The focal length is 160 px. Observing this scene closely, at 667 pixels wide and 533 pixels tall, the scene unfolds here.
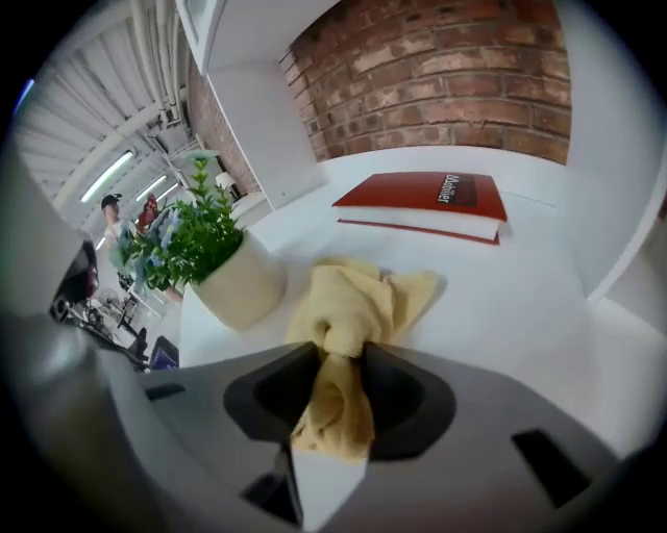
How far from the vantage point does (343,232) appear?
26.1 centimetres

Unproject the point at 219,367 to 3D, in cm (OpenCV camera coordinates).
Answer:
(-13.4, 11.6, 13.3)

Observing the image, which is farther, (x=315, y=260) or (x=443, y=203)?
(x=315, y=260)

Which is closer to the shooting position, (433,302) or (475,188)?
(433,302)

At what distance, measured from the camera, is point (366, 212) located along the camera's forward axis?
0.241 meters

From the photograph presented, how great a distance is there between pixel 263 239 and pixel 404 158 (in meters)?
0.392

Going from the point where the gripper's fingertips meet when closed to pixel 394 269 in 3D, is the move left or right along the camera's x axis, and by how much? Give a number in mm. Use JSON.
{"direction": "right", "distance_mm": 71}

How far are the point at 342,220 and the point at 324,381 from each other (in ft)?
0.842

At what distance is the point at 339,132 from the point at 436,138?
0.334m

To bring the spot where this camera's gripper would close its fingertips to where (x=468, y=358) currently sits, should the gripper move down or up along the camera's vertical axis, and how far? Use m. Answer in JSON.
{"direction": "down", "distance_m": 0.018}

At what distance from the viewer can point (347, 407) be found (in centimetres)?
8.3

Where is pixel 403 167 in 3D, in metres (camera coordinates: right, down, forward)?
(0.157, -0.237, 0.330)

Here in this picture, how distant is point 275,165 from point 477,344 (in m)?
0.616

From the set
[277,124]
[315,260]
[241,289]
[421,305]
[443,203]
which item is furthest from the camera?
[277,124]

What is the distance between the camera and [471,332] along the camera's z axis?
3.95 inches

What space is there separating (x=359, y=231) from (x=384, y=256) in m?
0.074

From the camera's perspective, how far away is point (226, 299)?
0.147 m

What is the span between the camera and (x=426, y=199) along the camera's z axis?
0.624 feet

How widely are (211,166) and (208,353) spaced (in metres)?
2.583

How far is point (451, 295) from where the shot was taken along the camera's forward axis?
0.424ft

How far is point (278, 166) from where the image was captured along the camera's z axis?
0.455 meters

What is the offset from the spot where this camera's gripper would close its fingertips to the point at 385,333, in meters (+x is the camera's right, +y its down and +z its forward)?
(0.044, 0.003, 0.012)

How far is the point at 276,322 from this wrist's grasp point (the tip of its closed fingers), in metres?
0.089

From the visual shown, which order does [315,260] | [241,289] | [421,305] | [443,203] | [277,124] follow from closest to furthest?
[421,305]
[241,289]
[443,203]
[315,260]
[277,124]

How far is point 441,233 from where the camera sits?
184mm

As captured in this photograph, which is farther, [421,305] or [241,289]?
[241,289]

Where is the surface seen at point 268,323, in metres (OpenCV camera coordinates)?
(-0.083, 0.069, 0.170)
